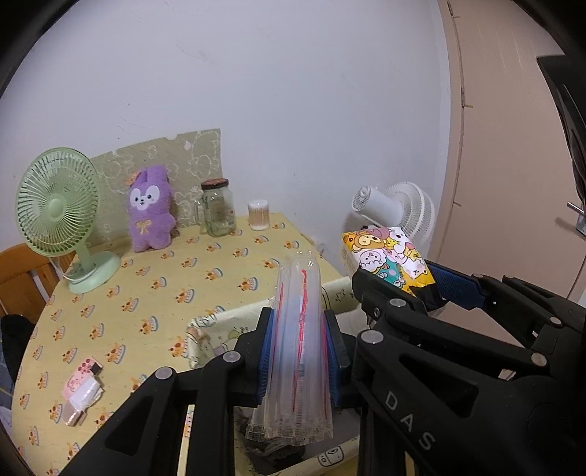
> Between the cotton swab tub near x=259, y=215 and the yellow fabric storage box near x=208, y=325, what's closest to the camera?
the yellow fabric storage box
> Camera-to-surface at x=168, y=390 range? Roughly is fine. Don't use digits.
fifty-three millimetres
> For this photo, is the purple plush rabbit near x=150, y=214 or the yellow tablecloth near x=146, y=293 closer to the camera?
the yellow tablecloth
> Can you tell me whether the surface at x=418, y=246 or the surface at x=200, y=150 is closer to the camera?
the surface at x=200, y=150
